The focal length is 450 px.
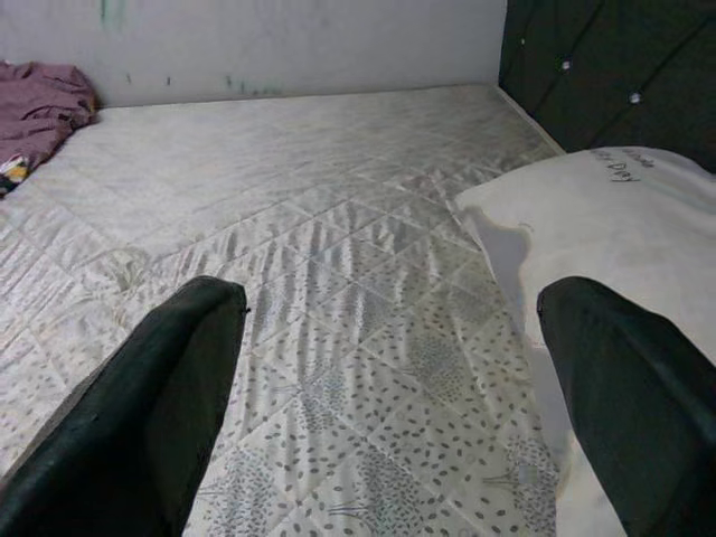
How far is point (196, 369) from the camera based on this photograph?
75mm

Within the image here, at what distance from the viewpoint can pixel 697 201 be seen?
524 mm

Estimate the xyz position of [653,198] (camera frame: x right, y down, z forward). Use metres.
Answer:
(0.350, -0.078, 0.538)

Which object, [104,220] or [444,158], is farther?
[444,158]

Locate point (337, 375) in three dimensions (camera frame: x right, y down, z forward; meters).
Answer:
(-0.026, 0.138, 0.568)

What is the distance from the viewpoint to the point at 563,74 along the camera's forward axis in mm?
1000

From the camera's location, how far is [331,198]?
2.980 feet

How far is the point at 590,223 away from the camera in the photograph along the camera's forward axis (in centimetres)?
54.0

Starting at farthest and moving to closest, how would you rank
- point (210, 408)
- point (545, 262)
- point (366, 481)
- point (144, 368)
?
point (545, 262) → point (366, 481) → point (210, 408) → point (144, 368)

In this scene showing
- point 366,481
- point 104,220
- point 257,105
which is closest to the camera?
point 366,481

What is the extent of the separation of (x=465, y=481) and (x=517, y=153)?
0.775 m

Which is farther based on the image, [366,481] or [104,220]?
[104,220]

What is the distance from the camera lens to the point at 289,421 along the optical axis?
1.701ft

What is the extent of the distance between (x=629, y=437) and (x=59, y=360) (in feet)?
2.307

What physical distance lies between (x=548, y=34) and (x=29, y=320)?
3.847 ft

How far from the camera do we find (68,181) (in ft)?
3.371

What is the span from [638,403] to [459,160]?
993 millimetres

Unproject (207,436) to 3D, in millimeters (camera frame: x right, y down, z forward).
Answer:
(-28, 32, 84)

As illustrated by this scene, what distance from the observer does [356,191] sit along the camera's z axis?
0.929 m

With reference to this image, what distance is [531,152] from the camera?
1.026 meters

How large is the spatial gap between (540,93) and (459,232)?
1.770ft

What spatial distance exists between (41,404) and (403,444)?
1.439 ft
